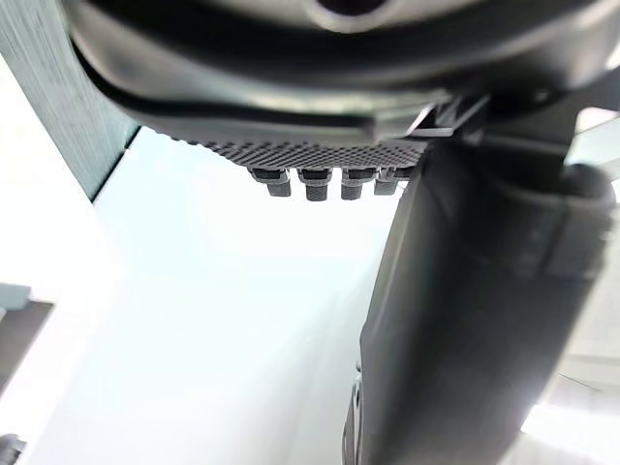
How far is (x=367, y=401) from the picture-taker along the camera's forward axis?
7.2cm

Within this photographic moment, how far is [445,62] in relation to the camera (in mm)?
42

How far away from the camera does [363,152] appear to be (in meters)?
0.07

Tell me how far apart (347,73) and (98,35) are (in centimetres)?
3.6

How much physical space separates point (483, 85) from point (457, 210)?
0.76 inches

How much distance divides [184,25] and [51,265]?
2.232ft

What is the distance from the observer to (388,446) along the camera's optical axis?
0.07 meters

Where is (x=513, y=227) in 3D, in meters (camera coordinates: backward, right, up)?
(-0.044, 0.029, 0.003)

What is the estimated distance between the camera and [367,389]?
2.80 inches

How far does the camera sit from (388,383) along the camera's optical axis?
62 mm

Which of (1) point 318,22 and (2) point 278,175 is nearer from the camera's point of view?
(1) point 318,22

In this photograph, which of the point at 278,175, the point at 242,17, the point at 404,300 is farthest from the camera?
the point at 278,175

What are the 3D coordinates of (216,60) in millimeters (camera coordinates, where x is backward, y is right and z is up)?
(-43, -16, 28)

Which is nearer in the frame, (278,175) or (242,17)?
(242,17)

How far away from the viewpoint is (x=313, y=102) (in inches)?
1.90

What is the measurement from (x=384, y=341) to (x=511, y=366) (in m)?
0.02

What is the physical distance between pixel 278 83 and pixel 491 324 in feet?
0.17

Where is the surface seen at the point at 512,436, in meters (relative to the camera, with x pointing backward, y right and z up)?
(-0.056, 0.037, -0.037)

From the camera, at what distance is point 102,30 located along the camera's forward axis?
39 mm

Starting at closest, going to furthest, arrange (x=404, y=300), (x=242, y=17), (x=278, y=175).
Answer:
(x=242, y=17)
(x=404, y=300)
(x=278, y=175)

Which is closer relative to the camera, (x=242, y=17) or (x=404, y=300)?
(x=242, y=17)

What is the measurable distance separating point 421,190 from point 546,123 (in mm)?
21

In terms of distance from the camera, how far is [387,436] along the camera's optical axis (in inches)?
2.56
